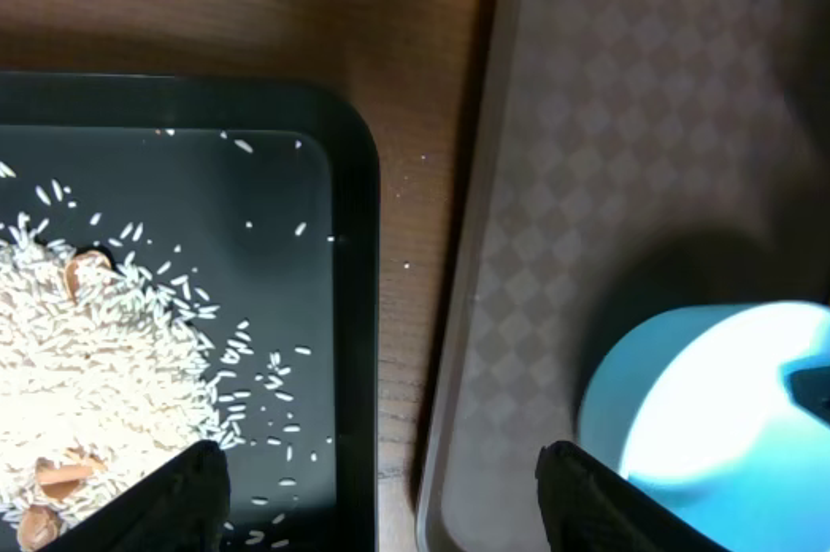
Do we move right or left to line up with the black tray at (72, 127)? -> Easy: left.
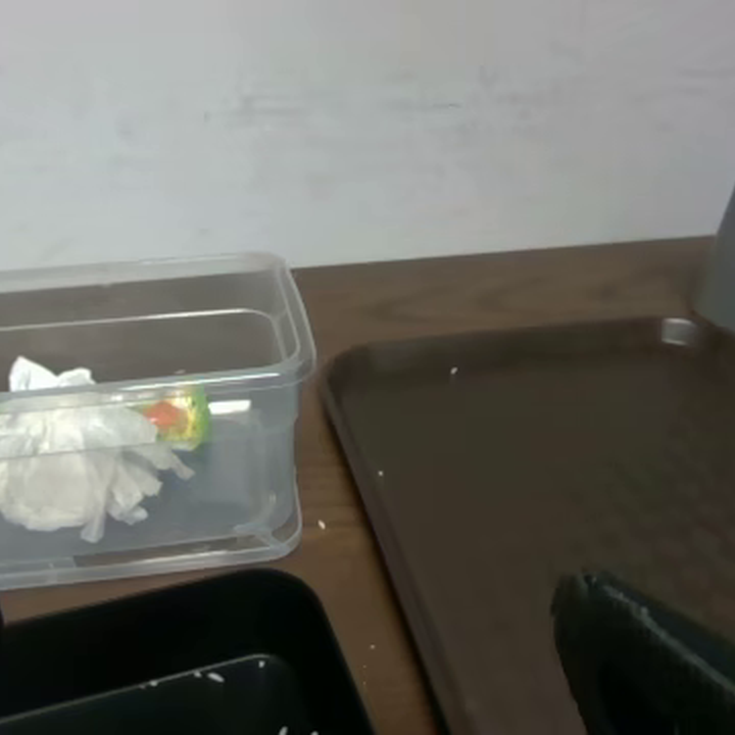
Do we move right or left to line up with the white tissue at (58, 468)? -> Easy: left.
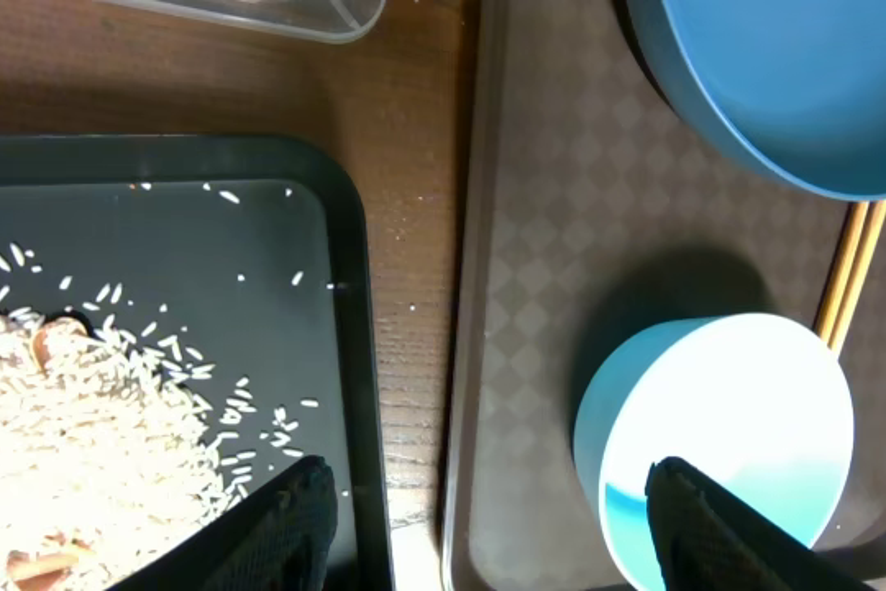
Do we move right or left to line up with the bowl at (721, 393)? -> Easy: right.
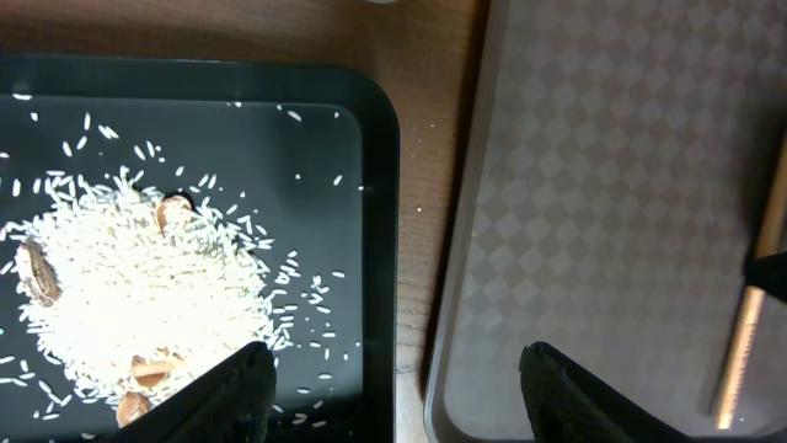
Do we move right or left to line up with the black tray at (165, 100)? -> Easy: left.
